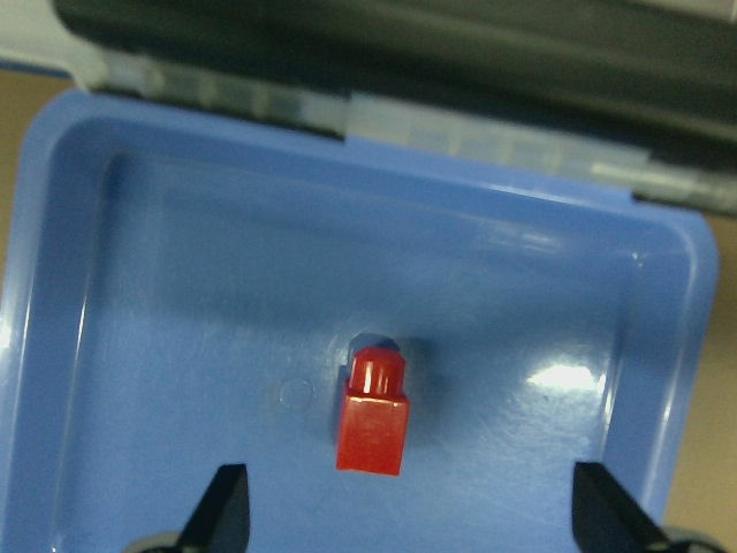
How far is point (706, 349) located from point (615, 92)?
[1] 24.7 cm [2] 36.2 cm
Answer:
[1] 24.7 cm
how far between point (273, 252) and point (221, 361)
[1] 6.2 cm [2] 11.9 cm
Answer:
[1] 6.2 cm
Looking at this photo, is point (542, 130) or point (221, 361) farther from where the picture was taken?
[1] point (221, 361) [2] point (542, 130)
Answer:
[1] point (221, 361)
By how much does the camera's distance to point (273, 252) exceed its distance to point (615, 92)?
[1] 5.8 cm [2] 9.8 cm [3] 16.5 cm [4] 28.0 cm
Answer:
[3] 16.5 cm
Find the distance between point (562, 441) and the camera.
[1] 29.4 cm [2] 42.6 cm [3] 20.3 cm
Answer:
[1] 29.4 cm
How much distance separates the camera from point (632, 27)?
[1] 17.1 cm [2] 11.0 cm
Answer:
[2] 11.0 cm
